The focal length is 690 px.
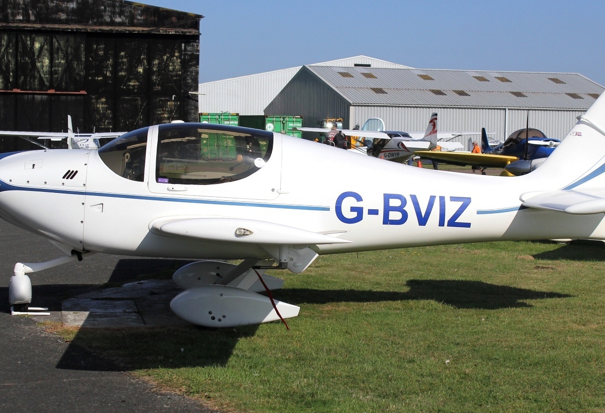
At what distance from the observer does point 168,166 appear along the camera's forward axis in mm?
6744

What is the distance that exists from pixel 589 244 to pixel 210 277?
801cm

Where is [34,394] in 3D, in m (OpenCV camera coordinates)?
(-1.95, 1.37, 5.09)

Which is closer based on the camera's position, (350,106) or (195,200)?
(195,200)

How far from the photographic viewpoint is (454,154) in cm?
1674

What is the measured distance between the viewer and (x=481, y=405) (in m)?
4.85

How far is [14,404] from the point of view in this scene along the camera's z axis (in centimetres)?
488

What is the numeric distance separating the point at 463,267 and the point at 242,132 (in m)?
4.85

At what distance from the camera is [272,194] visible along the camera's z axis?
6.79m

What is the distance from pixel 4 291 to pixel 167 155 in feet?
10.6

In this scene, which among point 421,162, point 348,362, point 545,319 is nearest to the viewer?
point 348,362

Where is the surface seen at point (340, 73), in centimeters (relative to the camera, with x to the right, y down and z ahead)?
(317, -1107, 5729)

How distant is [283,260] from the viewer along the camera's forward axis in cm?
668

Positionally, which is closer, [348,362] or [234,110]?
[348,362]

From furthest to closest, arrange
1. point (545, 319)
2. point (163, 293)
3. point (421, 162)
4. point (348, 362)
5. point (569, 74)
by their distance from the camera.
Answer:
point (569, 74)
point (421, 162)
point (163, 293)
point (545, 319)
point (348, 362)

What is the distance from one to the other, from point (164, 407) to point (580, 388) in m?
3.10

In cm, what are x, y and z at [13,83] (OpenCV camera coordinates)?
(-1492, -636, 3613)

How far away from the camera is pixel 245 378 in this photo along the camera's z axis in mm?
5454

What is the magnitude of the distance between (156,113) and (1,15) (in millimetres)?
8880

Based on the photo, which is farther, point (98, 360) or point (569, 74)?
point (569, 74)

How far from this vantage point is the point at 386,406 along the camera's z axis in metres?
4.85

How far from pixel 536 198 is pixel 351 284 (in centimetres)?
293

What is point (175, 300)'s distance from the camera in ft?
22.4
